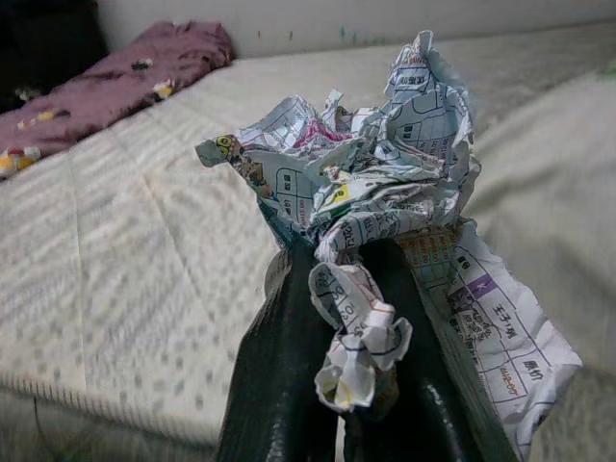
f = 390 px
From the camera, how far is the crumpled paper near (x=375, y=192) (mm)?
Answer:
87
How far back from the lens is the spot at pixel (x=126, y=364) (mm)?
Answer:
300
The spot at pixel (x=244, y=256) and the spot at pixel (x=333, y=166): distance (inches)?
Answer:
12.1
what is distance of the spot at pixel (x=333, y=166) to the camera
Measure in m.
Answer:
0.098
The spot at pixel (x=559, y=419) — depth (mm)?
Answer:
219
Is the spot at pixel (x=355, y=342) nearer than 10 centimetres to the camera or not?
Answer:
Yes
